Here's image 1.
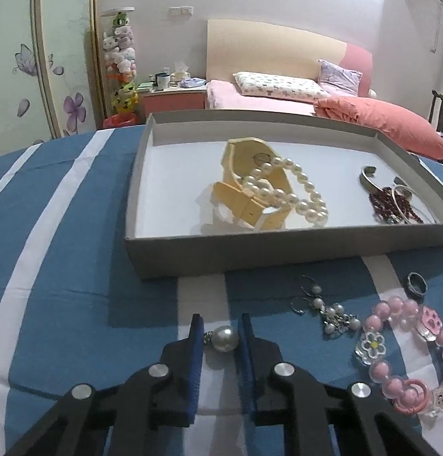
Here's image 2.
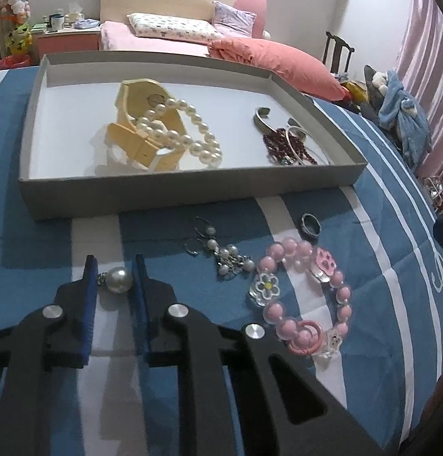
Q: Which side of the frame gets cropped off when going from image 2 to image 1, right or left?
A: right
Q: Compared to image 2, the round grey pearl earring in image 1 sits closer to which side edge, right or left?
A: right
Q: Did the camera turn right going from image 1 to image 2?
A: yes
